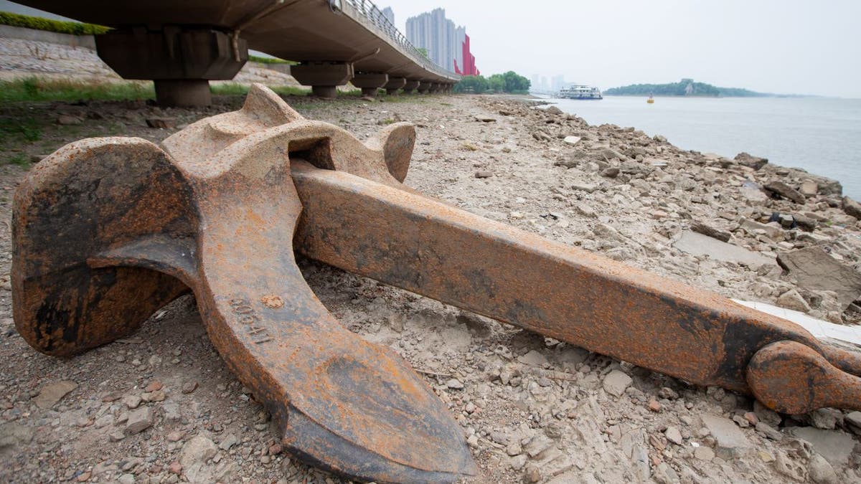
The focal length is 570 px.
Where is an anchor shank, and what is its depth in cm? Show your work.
Position in the image: (529, 279)
Endpoints: (306, 206), (818, 348)
Size in pixels = sqrt((818 - 306)^2 + (348 - 206)^2) = 531 px
Actual size: about 148.0 cm
Distance from the camera = focal length * actual size / size in pixels = 570 * 148.0 / 531 = 158.9 cm
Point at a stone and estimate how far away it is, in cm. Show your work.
Position in the image: (720, 249)
Endpoints: (676, 240), (773, 264)
Size in pixels = sqrt((773 - 676)^2 + (264 - 240)^2) = 100 px
Actual size: about 47.3 cm
Distance from the camera = focal length * actual size / size in pixels = 570 * 47.3 / 100 = 269.6 cm
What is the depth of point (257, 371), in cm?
132.1
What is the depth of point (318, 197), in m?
1.665
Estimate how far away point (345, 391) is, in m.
1.340
